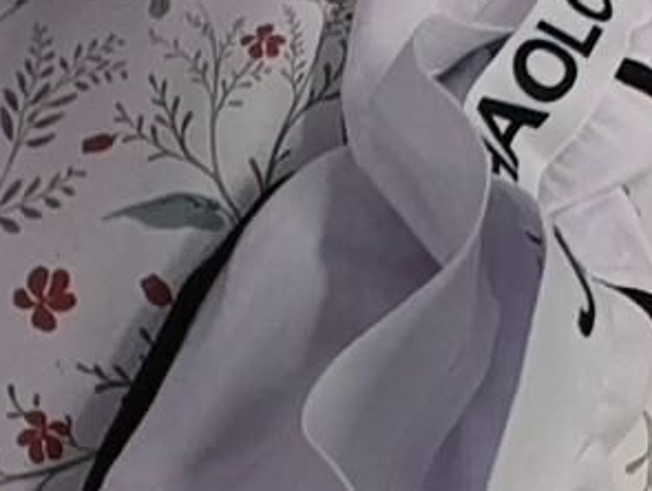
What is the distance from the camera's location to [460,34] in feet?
0.666

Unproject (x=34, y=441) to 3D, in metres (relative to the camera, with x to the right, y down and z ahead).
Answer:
(-0.070, 0.045, 0.167)

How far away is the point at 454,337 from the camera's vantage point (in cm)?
11.1

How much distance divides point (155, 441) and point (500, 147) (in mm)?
111

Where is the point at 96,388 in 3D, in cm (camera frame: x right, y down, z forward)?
(-5.6, 3.4, 17.6)

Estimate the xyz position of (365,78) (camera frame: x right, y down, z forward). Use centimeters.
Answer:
(1.1, -4.8, 21.2)

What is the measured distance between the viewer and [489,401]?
0.110 meters

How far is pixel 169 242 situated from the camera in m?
0.197

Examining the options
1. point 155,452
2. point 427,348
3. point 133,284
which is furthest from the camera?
point 133,284

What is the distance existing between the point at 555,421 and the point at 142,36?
176 mm

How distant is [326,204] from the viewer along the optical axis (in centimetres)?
18.6

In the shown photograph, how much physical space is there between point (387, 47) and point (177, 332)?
103 mm

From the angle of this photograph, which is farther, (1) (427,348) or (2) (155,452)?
(2) (155,452)

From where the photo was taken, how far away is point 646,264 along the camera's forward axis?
0.211 m

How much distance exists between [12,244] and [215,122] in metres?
0.067

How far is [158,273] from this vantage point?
0.192m

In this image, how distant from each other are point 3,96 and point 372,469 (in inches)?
6.64

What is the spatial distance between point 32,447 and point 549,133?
0.154 m

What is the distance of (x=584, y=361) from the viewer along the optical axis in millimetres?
118

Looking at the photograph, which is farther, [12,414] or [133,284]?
[133,284]

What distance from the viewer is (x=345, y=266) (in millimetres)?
177

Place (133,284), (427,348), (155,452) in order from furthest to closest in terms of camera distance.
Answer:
1. (133,284)
2. (155,452)
3. (427,348)
